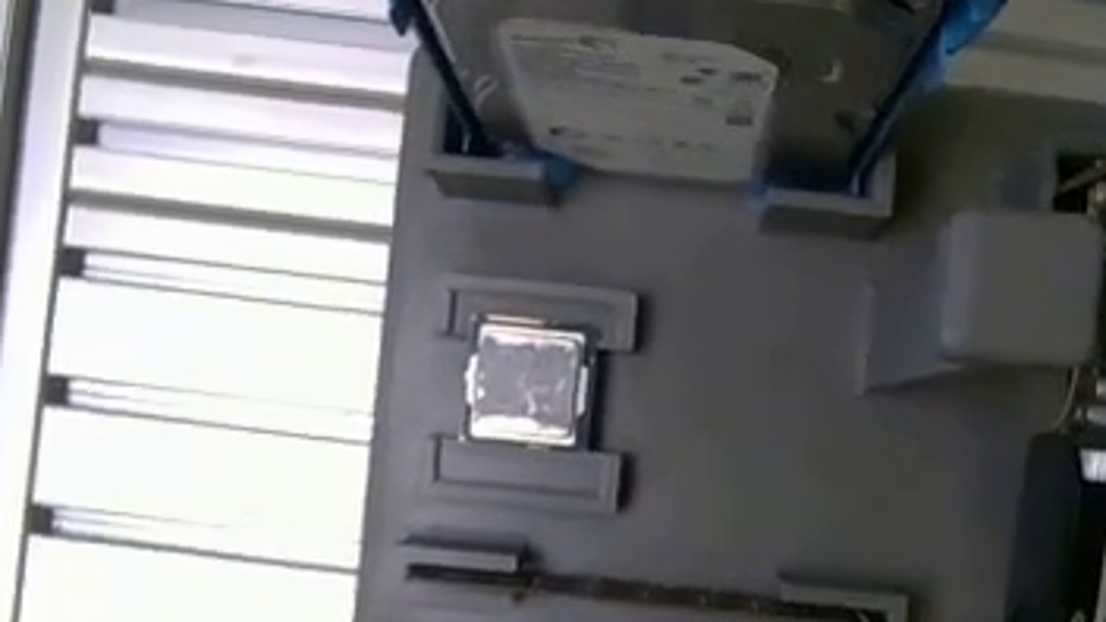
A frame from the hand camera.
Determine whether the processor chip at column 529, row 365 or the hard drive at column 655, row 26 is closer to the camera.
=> The hard drive, I think.
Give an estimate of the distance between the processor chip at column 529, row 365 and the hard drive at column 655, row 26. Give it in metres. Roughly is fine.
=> Roughly 0.13 m in a straight line.
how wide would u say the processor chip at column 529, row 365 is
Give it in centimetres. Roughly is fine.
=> Something like 3 cm.
